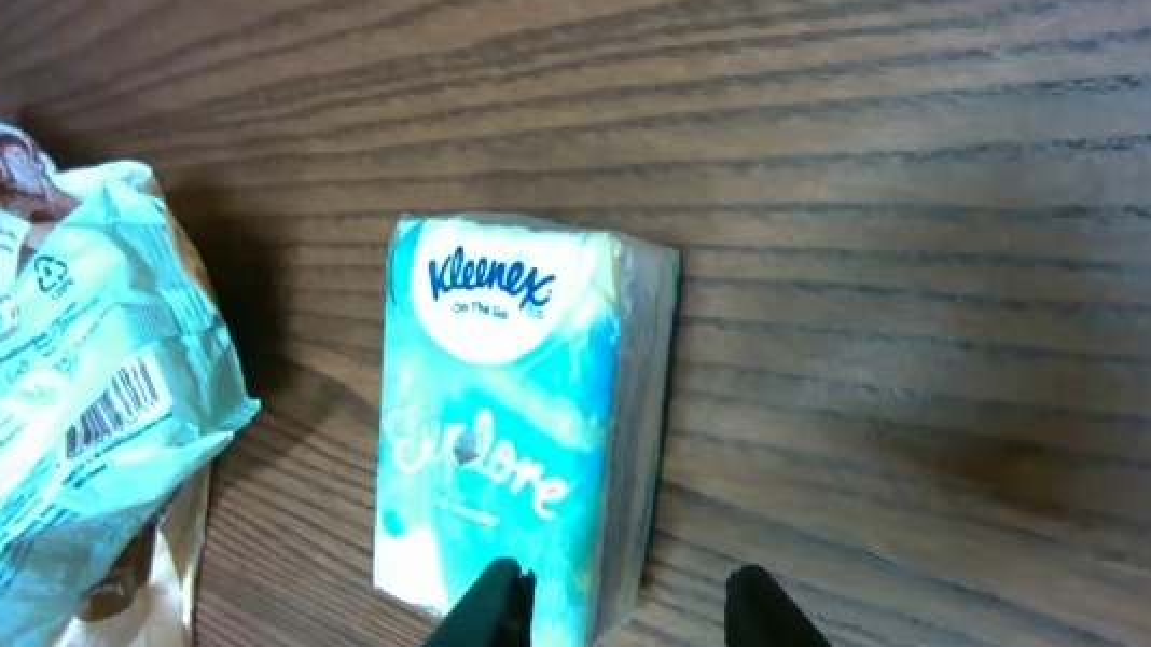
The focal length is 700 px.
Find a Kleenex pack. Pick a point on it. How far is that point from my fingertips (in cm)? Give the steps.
Where the fingertips would meet: at (647, 598), depth ≈ 9.5 cm
Kleenex pack: at (529, 300), depth ≈ 11.9 cm
Forward = object depth - fingertip depth = 11.9 - 9.5 = 2.4 cm
Right of the fingertips ≈ -2.0 cm
Down from the fingertips ≈ -4.2 cm
Straight-line distance = √(forward² + right² + down²) = √(2.4² + (-2.0)² + (-4.2)²) = 5.2 cm
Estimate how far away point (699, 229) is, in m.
0.13
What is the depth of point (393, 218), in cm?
16.8
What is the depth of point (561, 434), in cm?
11.7
